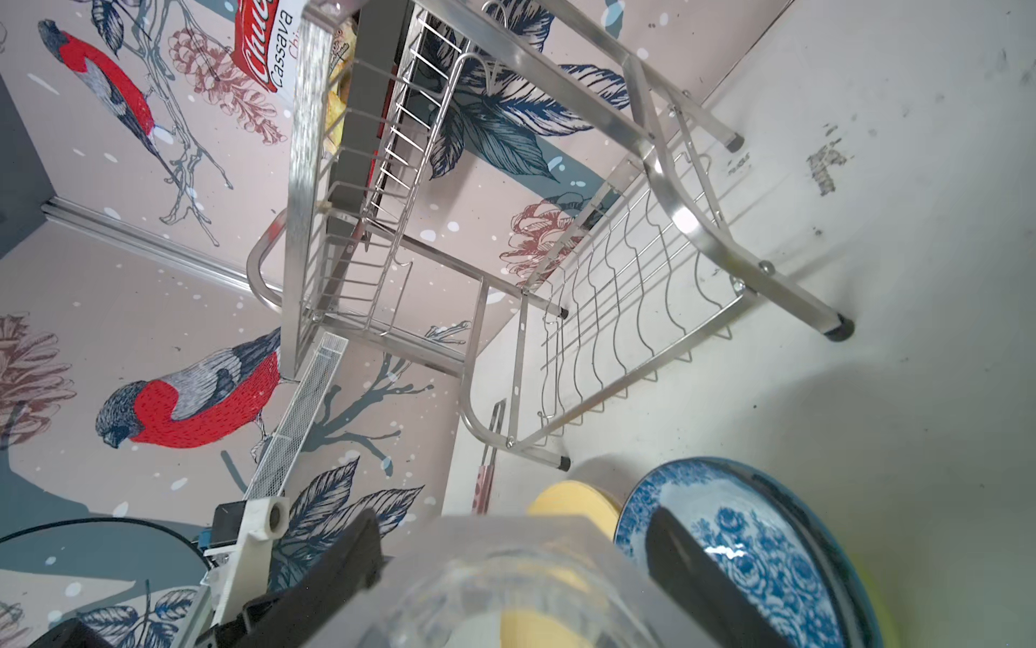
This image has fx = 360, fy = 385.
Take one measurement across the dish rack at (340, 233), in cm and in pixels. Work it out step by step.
Real size: about 33.9 cm
Opposite edges: (290, 148), (854, 326)
Size in the image = sqrt((854 - 290)^2 + (326 - 148)^2) = 591 px
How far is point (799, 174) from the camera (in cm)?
30.5
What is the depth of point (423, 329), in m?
0.982
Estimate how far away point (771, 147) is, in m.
0.342
